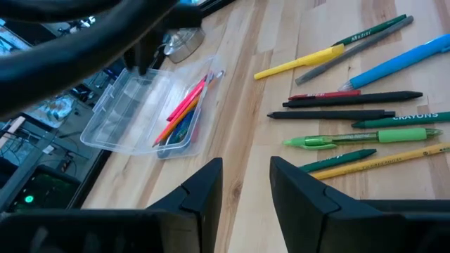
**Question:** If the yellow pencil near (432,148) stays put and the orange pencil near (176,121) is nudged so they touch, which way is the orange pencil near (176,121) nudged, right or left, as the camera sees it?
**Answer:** right

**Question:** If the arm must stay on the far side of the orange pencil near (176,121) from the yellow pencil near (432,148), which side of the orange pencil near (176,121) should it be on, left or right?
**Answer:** left

